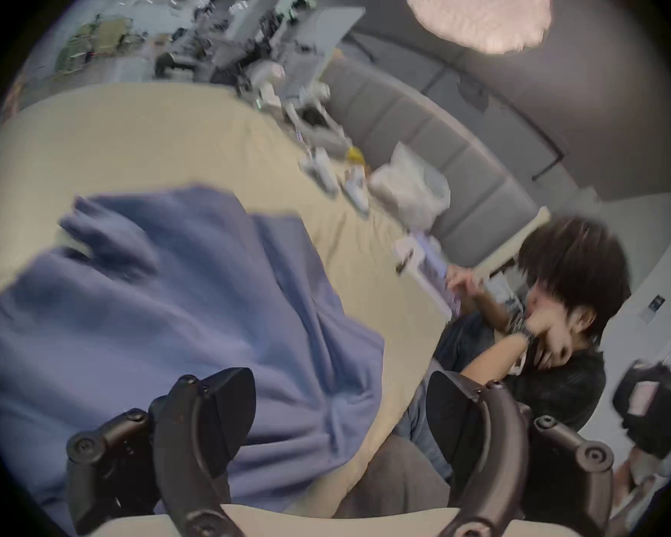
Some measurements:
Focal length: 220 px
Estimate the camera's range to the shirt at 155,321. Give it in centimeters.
about 12.9 centimeters

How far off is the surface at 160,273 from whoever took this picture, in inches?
about 6.0 inches

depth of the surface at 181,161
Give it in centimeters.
about 25.3 centimeters

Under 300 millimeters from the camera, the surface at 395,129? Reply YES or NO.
NO

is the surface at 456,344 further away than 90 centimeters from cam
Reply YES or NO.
NO

